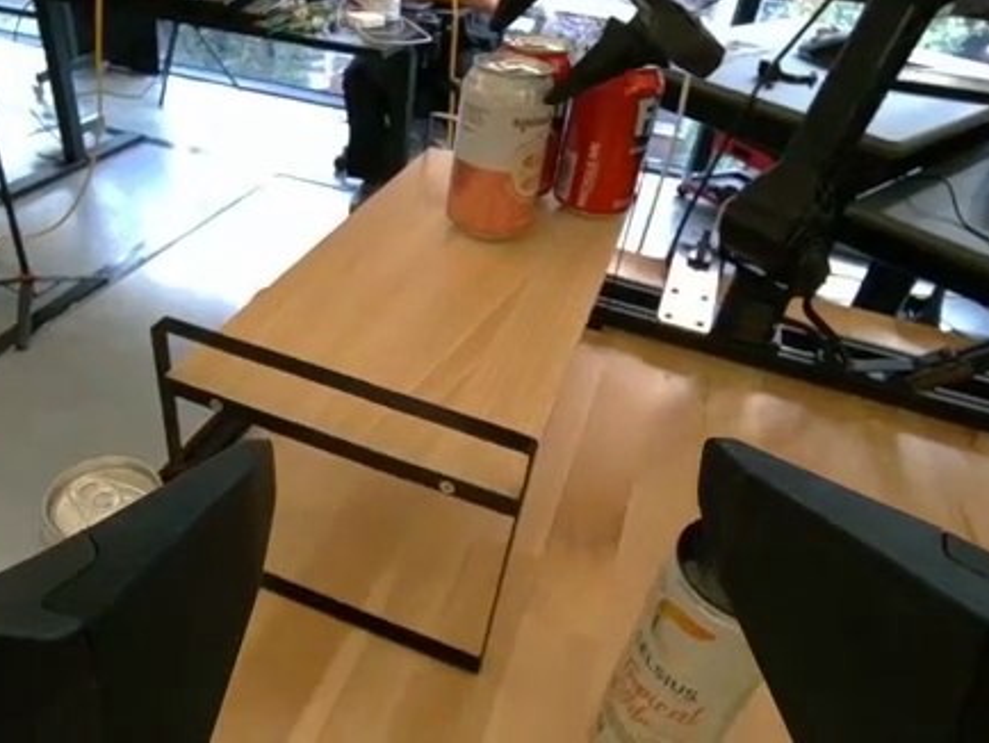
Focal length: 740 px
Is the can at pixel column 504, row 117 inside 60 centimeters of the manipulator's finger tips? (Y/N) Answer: Y
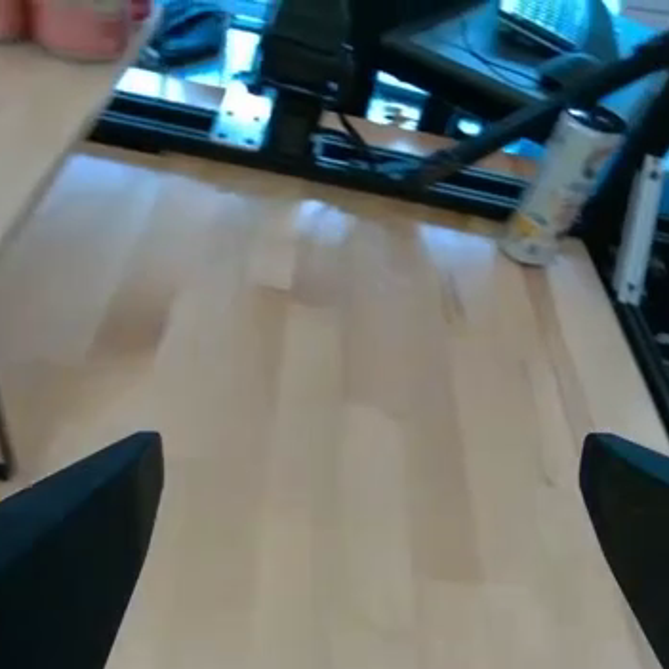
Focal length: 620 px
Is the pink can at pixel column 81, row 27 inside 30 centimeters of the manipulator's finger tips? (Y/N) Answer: N
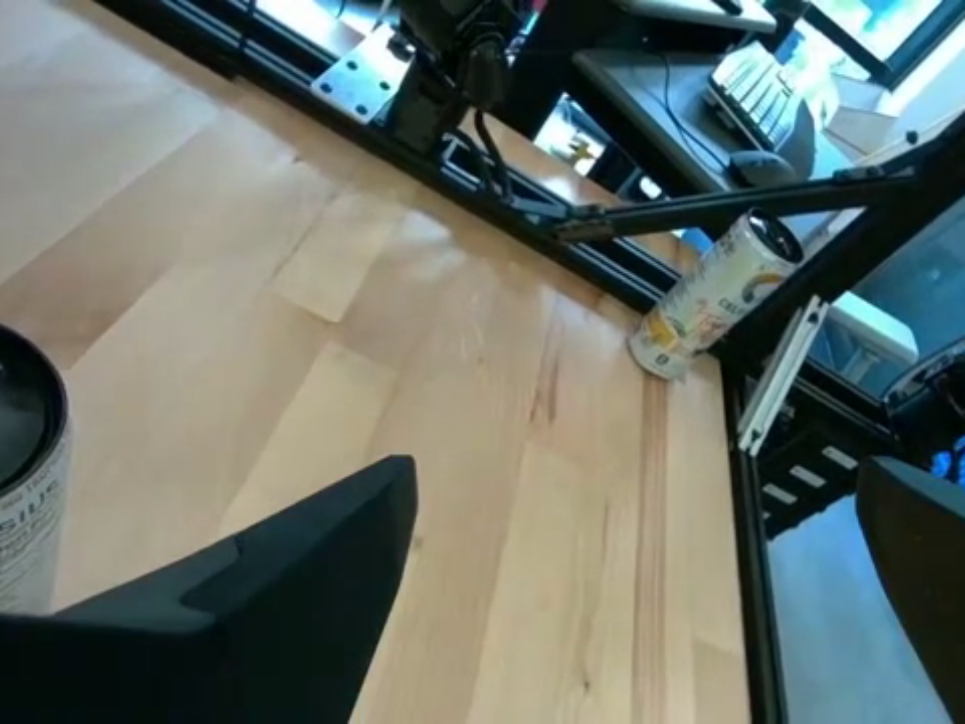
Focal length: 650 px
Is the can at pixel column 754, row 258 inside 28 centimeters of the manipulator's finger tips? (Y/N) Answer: N
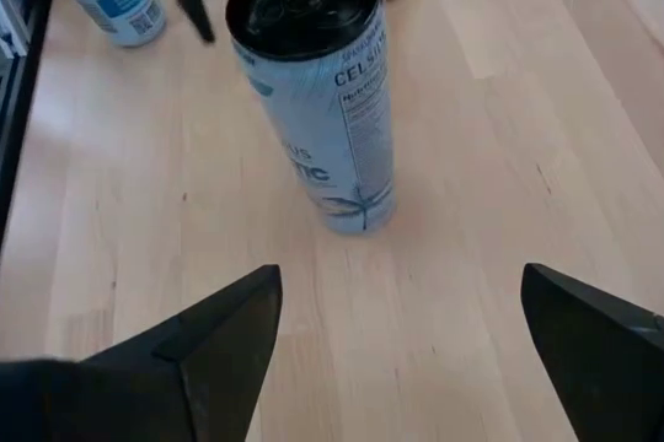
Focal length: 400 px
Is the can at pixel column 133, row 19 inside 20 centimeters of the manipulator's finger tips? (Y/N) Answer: N
